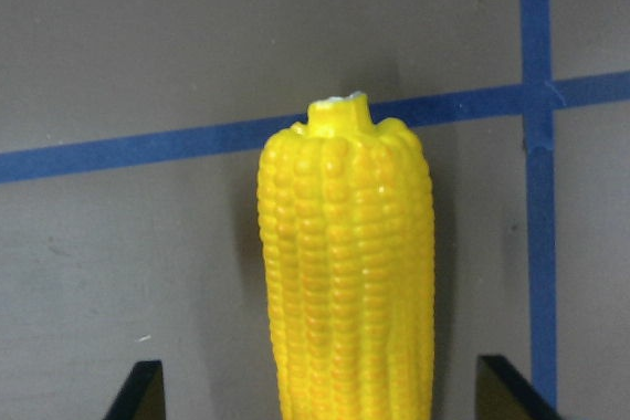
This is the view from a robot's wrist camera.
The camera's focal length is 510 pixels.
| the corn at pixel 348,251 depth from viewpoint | 135 mm |
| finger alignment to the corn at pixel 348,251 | right 7 mm / up 43 mm |
